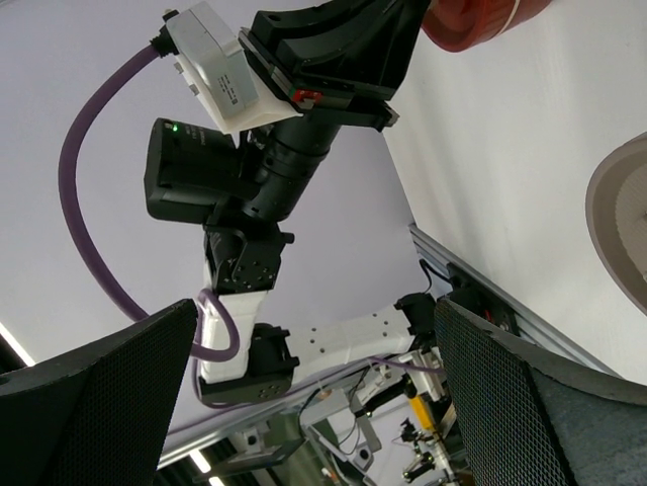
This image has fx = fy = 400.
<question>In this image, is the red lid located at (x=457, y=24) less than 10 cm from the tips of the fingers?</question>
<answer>No</answer>
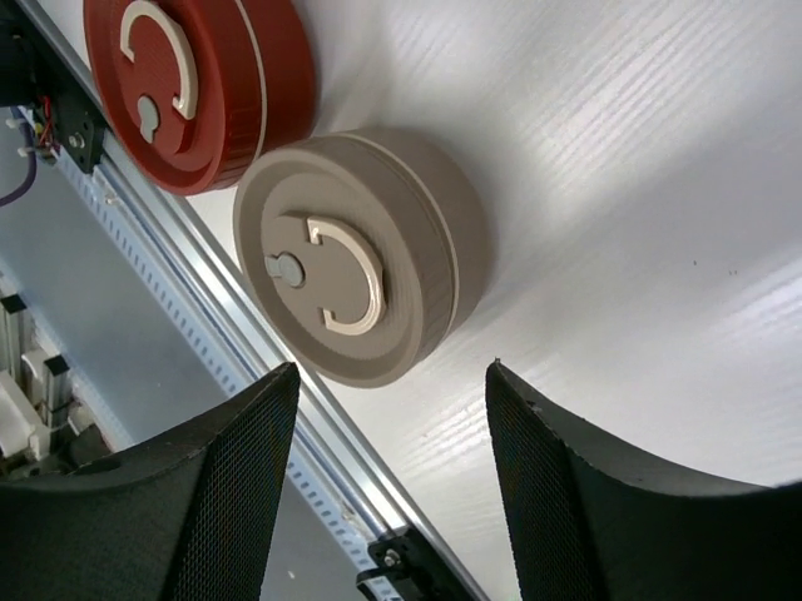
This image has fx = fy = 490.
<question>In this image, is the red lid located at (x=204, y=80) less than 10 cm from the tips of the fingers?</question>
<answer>No</answer>
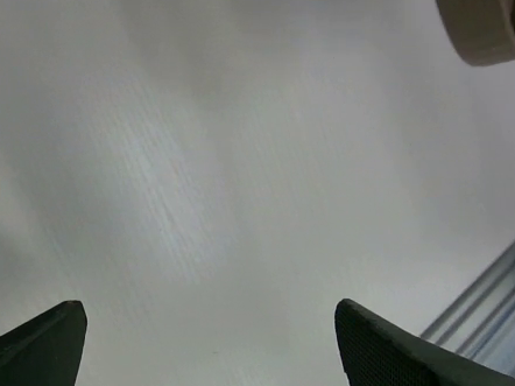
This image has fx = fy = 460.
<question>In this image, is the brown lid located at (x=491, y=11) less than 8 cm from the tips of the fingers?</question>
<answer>No</answer>
